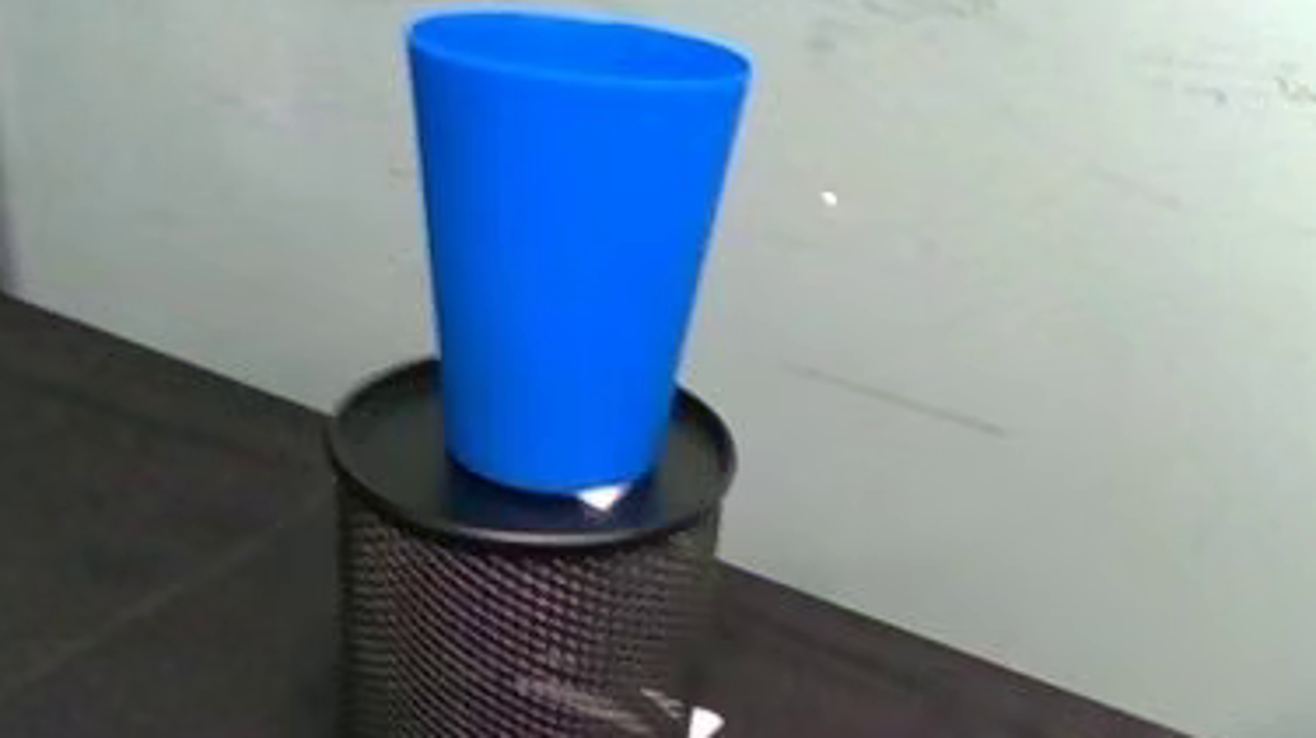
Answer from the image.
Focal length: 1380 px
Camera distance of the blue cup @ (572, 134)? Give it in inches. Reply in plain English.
The distance between the lens and the blue cup @ (572, 134) is 8.9 inches.
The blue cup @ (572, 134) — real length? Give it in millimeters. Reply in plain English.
Tip to tip, the blue cup @ (572, 134) measures about 96 millimeters.
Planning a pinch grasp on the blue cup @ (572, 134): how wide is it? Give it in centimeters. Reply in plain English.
A grasp on the blue cup @ (572, 134) requires a jaw opening of about 4.9 centimeters.
